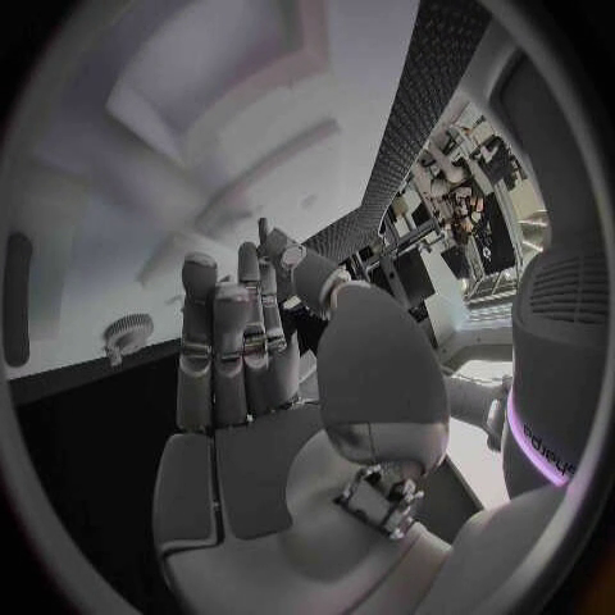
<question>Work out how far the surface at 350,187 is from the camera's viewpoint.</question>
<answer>The camera's distance to the surface at 350,187 comes out to 6.8 inches.</answer>
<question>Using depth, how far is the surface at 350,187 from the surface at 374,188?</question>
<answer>The direct distance between the surface at 350,187 and the surface at 374,188 works out to 2.7 inches.</answer>
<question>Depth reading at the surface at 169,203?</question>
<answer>The photo places the surface at 169,203 at a depth of 2.9 inches.</answer>
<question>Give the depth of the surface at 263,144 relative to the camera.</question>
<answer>The surface at 263,144 sits 3.1 inches from the camera.</answer>
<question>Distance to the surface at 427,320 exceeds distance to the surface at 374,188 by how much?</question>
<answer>The depth of the surface at 427,320 minus the depth of the surface at 374,188 comes out to 120.7 inches.</answer>
